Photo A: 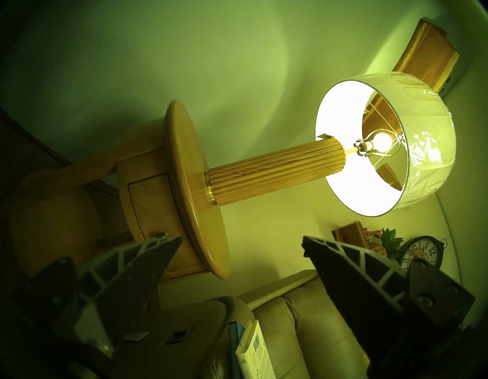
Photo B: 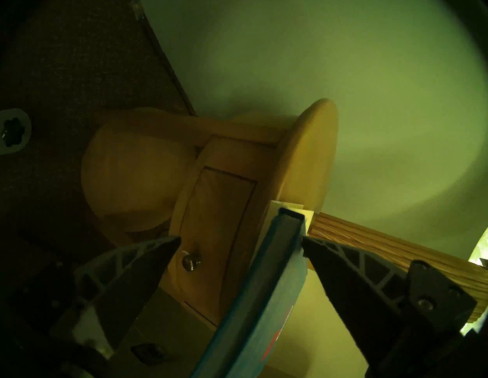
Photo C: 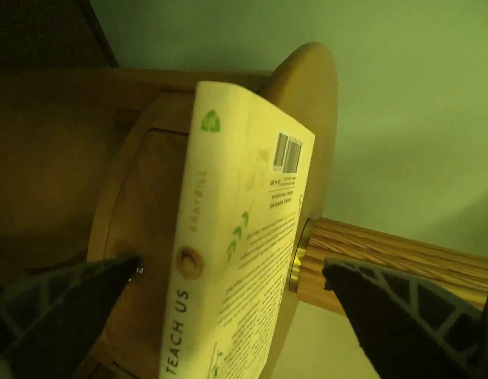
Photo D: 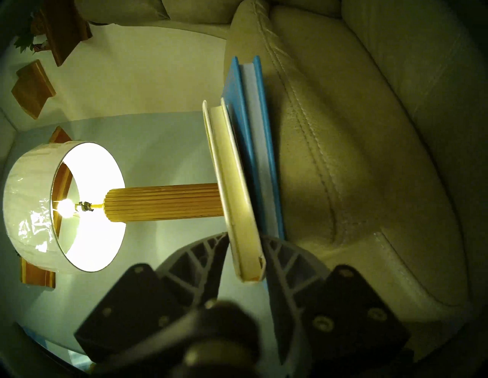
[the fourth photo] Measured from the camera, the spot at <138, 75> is 99.0 cm away.
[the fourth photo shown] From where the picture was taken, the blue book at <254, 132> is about 13.2 cm away.
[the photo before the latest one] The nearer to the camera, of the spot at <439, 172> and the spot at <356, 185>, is the spot at <439, 172>.
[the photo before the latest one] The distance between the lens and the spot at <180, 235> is 9.1 cm.
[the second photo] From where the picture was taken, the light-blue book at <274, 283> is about 9.1 cm away.
